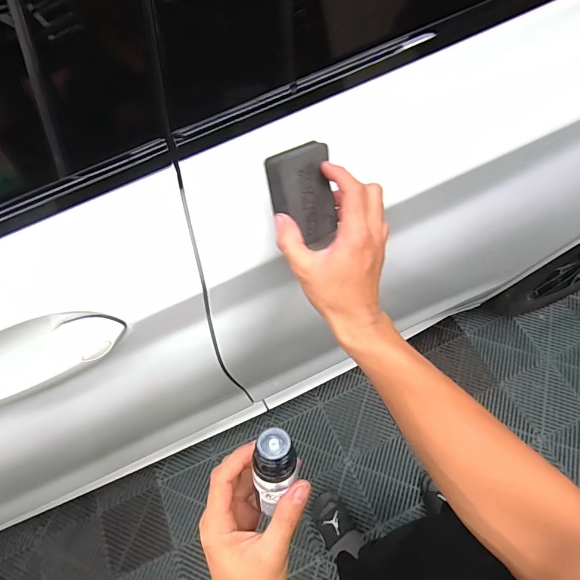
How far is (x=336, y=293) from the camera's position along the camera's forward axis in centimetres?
31.3

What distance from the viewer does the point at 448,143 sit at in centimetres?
111.0

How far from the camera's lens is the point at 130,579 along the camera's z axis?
111.3 centimetres

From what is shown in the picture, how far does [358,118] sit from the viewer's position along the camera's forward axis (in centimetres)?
124.0

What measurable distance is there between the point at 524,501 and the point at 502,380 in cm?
118.1

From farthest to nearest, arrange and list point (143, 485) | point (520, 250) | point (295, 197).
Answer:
point (143, 485)
point (520, 250)
point (295, 197)

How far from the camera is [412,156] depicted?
118.3 cm

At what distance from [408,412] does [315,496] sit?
3.258ft

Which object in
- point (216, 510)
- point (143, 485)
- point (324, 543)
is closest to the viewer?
point (216, 510)

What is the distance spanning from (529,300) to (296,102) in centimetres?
115.6

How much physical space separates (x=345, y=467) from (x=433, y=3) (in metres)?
2.218

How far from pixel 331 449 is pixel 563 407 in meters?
0.775

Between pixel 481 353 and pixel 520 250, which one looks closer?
pixel 520 250

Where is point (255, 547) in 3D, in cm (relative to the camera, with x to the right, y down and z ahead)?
(-2.5, 18.8, 27.4)

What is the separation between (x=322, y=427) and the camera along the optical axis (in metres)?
1.263

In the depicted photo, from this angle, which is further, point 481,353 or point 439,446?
point 481,353

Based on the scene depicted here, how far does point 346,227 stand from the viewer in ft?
1.005

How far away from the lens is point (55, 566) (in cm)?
112.0

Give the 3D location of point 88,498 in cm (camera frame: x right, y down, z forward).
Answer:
(-63.6, 65.7, 118.7)

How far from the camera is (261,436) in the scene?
27.6 cm

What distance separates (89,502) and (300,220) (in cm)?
128.9

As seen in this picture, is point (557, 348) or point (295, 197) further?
point (557, 348)

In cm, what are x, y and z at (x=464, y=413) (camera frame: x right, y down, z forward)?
(13.7, 9.7, 29.4)
